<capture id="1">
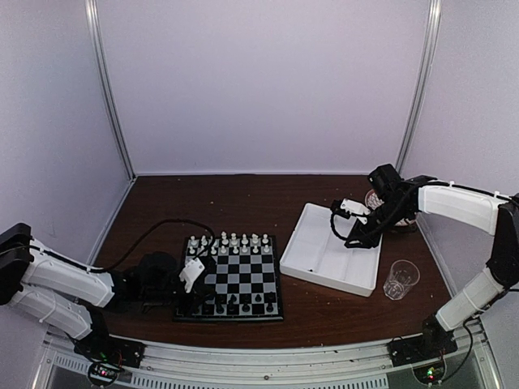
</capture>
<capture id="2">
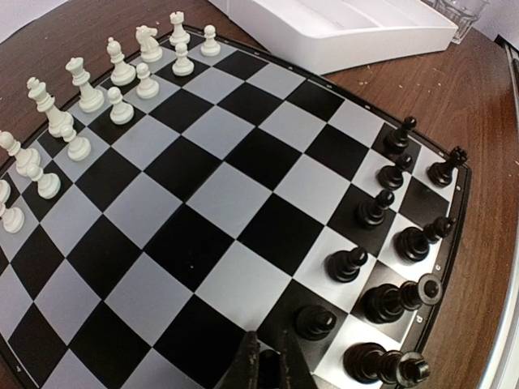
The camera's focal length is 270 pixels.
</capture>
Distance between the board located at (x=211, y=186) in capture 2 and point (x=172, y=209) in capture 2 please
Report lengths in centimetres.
2.3 centimeters

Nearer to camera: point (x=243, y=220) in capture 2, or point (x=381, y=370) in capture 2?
point (x=381, y=370) in capture 2

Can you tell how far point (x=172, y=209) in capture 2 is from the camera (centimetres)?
12.9 centimeters

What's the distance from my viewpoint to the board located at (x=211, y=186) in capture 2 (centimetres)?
13.7 centimeters

